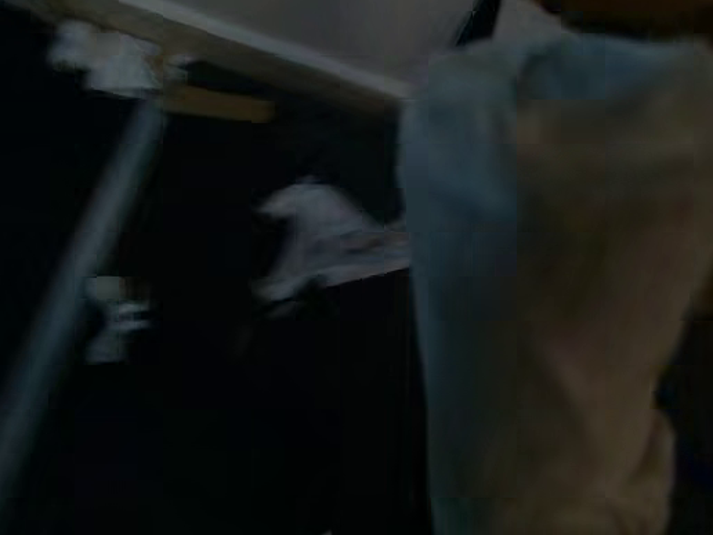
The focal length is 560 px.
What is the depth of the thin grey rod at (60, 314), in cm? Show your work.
Real size ≈ 4.2 cm
Opposite edges: (42, 307), (80, 323)
Apparent size = √((80 − 42)² + (323 − 307)²) = 41 px
Distance = focal length × real size ÷ apparent size = 560 × 4.2 ÷ 41 = 57.4 cm
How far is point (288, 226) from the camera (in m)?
0.676
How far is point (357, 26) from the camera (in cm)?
56.8
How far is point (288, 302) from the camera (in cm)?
66.1
